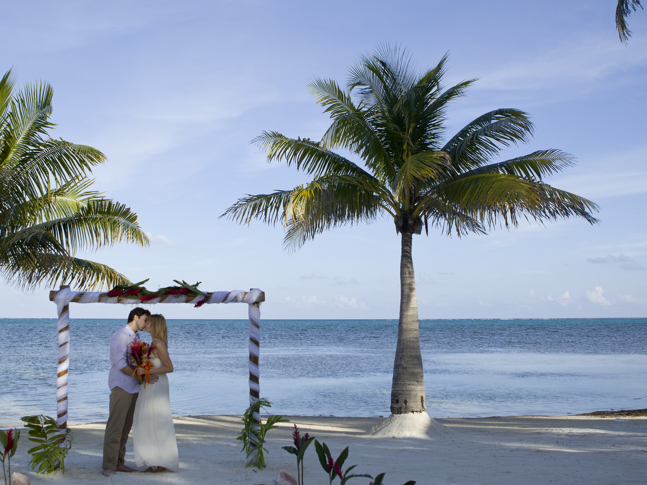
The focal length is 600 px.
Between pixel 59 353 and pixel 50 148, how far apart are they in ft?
11.5

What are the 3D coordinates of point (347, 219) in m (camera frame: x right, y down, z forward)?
(0.47, -0.47, 11.88)

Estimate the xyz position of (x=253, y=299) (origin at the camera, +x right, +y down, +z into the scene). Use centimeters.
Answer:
(-100, 80, 858)

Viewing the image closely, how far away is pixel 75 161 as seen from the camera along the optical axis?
984 cm

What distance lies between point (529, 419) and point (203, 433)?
6844 mm

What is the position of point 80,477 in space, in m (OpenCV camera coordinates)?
(-2.84, 2.72, 7.04)

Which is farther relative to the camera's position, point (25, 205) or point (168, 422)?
point (25, 205)

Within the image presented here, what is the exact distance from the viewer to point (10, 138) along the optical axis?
10.1 metres

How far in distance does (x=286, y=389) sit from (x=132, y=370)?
1514cm

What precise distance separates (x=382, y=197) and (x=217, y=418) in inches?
246

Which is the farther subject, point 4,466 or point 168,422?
point 168,422

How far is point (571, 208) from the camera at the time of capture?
10653 millimetres

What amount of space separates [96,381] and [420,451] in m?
17.1

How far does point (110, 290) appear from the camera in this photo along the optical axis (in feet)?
27.3

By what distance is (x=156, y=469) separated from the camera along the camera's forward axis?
23.9ft

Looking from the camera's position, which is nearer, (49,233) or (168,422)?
(168,422)

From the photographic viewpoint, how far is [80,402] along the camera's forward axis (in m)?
17.4

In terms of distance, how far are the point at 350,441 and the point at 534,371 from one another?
20233mm

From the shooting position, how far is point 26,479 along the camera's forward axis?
5.96 metres

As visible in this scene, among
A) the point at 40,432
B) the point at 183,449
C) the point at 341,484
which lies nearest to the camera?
the point at 341,484

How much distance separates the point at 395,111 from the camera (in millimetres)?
11381

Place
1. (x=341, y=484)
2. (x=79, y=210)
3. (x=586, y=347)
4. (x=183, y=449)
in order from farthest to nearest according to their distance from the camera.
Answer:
(x=586, y=347) > (x=79, y=210) > (x=183, y=449) > (x=341, y=484)

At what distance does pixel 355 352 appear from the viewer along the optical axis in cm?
4400
